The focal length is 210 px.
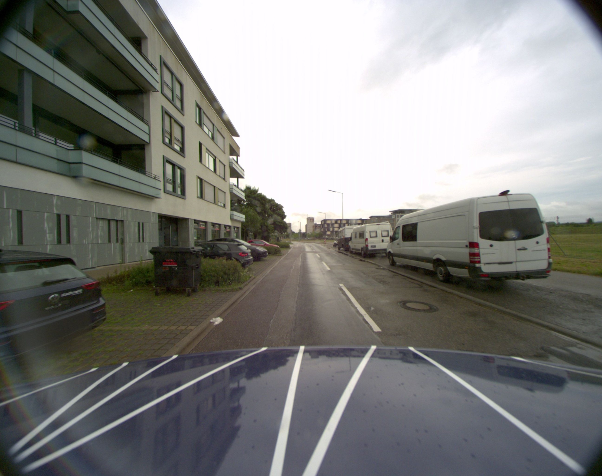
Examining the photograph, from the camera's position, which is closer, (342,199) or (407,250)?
(407,250)

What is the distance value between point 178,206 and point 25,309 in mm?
16319

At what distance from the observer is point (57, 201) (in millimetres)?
8592

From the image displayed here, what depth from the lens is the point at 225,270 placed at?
6899 millimetres

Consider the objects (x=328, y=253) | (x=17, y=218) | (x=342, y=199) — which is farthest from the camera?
(x=342, y=199)

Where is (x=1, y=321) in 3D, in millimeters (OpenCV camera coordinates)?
(-3065, 822, 2157)

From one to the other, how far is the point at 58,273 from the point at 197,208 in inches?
720

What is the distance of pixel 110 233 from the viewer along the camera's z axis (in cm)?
1104

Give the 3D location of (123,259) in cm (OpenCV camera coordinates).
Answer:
(-990, 103, 1171)

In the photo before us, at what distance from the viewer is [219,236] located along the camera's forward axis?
25.7 metres

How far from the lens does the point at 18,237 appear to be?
7.54 metres

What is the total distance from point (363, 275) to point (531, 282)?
498 cm

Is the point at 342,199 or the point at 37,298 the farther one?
the point at 342,199

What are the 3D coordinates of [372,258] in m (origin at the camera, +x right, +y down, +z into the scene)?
(5.10, 1.34, 15.36)

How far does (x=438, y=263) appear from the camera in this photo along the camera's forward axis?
7.35 metres

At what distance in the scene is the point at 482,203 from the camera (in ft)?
18.3

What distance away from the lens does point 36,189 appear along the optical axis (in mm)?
7882

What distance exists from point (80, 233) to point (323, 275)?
10960 millimetres

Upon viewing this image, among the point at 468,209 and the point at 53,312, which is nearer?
the point at 53,312

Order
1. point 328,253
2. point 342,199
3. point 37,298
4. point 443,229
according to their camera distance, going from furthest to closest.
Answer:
point 342,199 > point 328,253 > point 443,229 > point 37,298

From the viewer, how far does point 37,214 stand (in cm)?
793

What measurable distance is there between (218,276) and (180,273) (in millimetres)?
1269

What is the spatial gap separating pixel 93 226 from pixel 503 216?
15779mm
